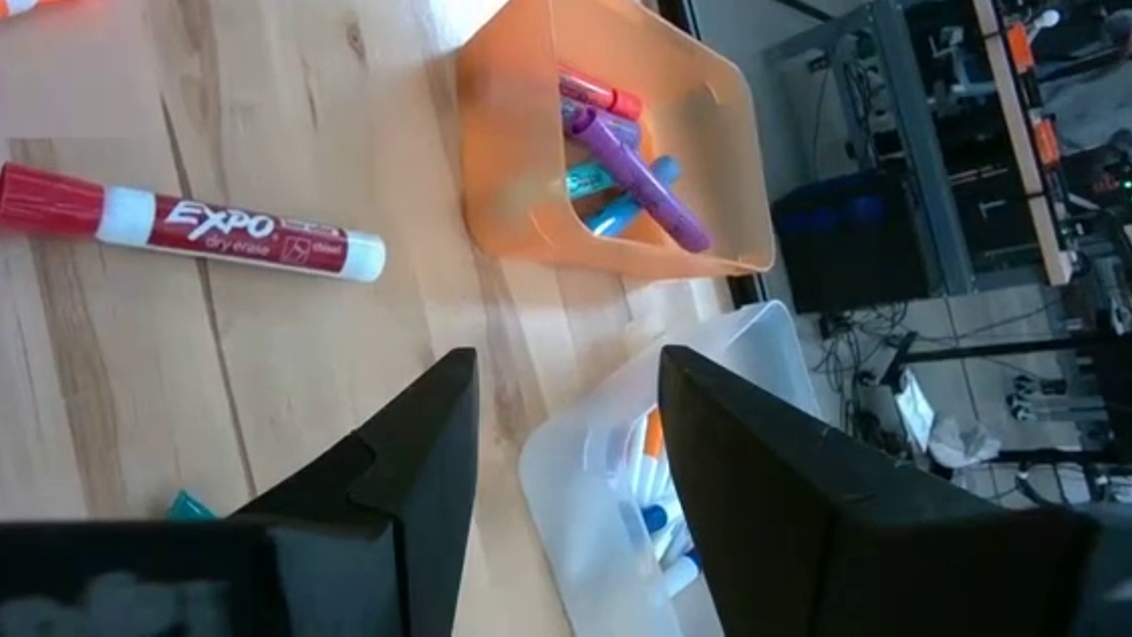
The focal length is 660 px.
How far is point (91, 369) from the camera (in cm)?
18.6
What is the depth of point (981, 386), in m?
3.483
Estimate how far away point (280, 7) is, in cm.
25.5
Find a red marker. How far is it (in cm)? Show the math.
Location: (178, 224)
Endpoints: (173, 251), (183, 199)
Apparent size = √((183 − 173)² + (251 − 199)²) = 53 px
Physical size ≈ 1.6 cm
Distance = focal length × physical size / apparent size = 660 × 1.6 / 53 = 19.9 cm
